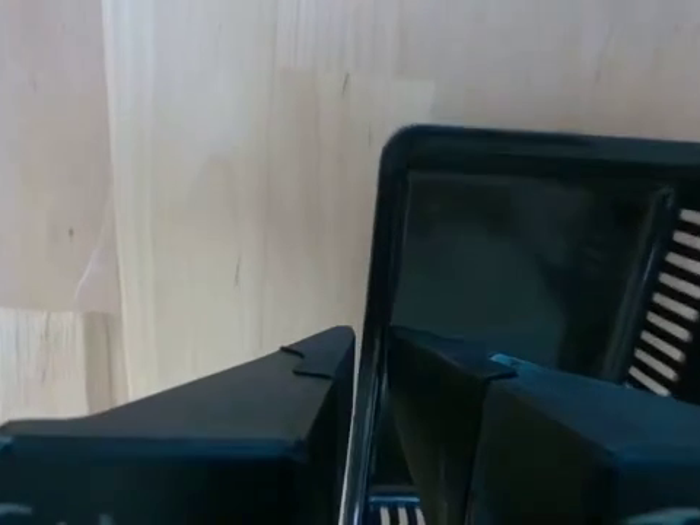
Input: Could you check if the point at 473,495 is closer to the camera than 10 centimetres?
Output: yes
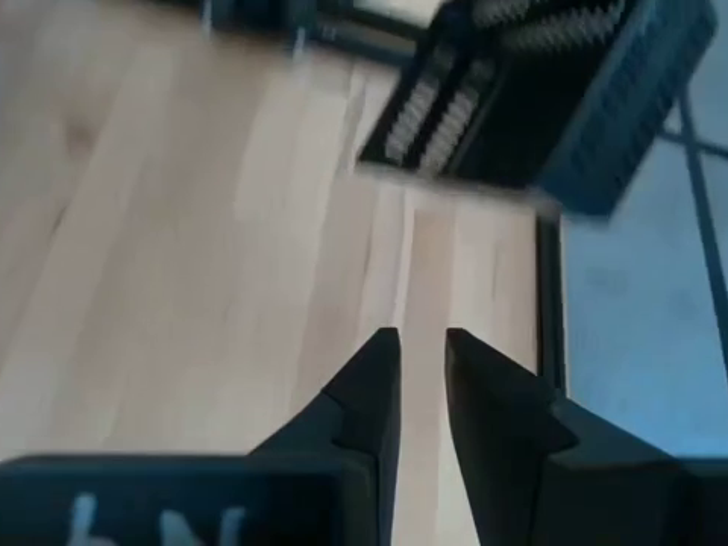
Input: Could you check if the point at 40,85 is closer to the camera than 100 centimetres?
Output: yes
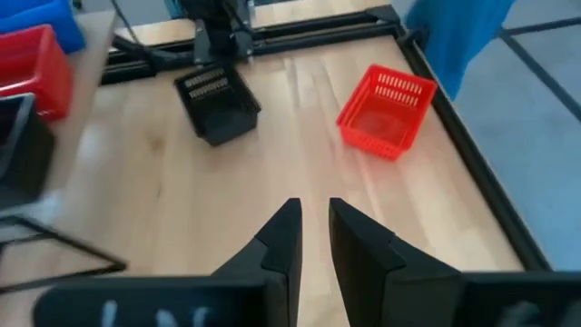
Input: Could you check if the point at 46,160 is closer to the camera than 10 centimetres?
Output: no
